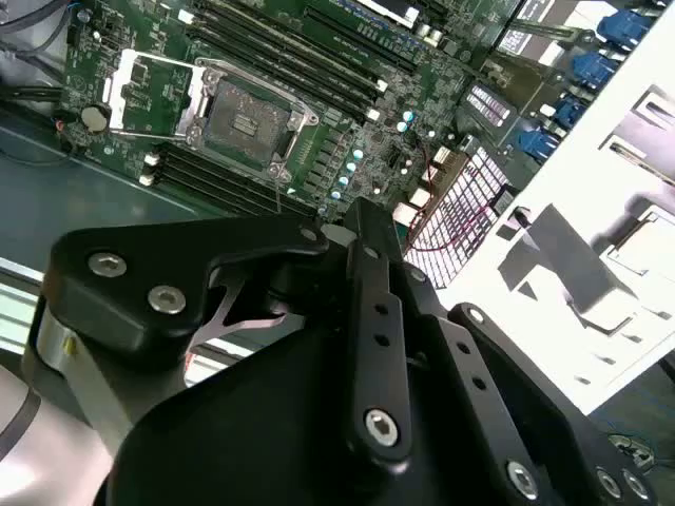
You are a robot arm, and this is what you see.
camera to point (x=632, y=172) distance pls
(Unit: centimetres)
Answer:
36.2 centimetres
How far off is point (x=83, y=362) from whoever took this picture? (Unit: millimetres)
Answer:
70 millimetres
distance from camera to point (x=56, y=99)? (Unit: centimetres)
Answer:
34.5 centimetres
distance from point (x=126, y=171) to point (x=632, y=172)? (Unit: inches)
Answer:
17.5 inches
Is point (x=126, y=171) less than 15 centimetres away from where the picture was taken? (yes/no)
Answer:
no
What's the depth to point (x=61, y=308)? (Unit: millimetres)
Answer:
70 millimetres
